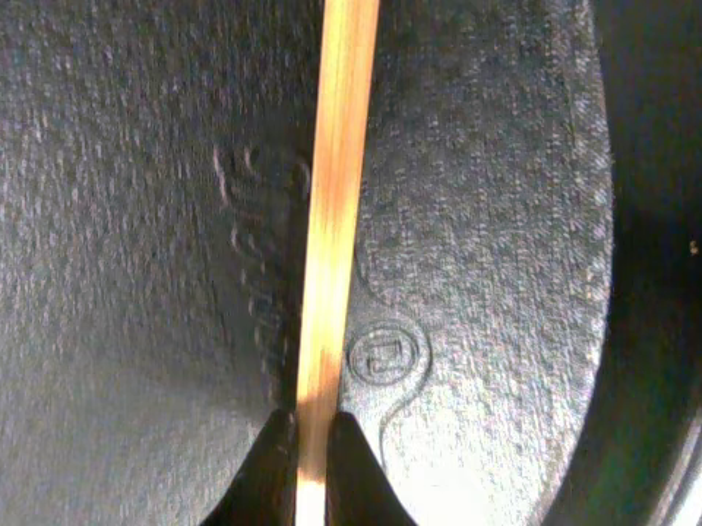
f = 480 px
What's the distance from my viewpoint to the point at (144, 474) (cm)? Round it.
10 centimeters
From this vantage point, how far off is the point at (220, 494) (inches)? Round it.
4 inches
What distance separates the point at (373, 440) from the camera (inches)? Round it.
4 inches
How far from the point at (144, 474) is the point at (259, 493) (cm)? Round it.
5 centimeters
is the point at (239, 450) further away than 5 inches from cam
nope
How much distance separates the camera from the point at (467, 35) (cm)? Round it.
8 centimeters
